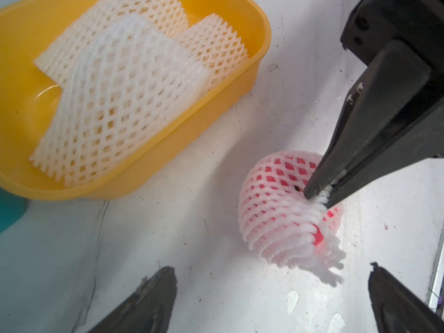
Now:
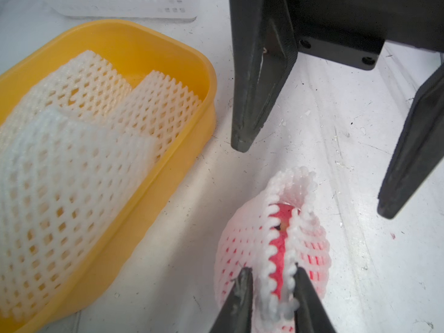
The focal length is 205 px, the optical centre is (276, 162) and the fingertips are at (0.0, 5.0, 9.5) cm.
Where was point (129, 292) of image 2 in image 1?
[151, 199]
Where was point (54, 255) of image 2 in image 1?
[112, 140]
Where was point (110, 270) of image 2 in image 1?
[144, 173]
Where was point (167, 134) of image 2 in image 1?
[215, 75]
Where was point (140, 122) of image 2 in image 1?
[195, 55]
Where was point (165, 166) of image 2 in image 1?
[210, 100]
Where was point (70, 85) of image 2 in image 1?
[141, 3]
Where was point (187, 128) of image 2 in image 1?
[234, 75]
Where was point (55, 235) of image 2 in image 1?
[118, 123]
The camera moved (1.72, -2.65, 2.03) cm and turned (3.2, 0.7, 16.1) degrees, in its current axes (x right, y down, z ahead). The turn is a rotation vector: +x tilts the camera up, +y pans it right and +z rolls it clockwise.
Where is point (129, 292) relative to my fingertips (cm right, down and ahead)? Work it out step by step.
Match in image 1: (151, 199)
Lens distortion: small, but non-square pixels can throw off triangulation
Depth by eye ≈ 17.4 cm
Right of the camera ≈ -12.5 cm
Down from the camera ≈ 10.3 cm
Offset = (right, down, depth) − fingertips = (-12.5, 10.3, 17.4) − (0.0, 5.0, 9.5) = (-12.5, 5.3, 7.9) cm
Between the fingers? no
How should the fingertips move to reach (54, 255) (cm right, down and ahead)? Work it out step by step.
Match in image 1: (112, 140)
Lens distortion: small, but non-square pixels can throw off triangulation
Depth by eye ≈ 12.4 cm
Right of the camera ≈ -13.5 cm
Down from the camera ≈ 5.3 cm
Offset = (right, down, depth) − fingertips = (-13.5, 5.3, 12.4) − (0.0, 5.0, 9.5) = (-13.5, 0.3, 2.9) cm
Between the fingers? no
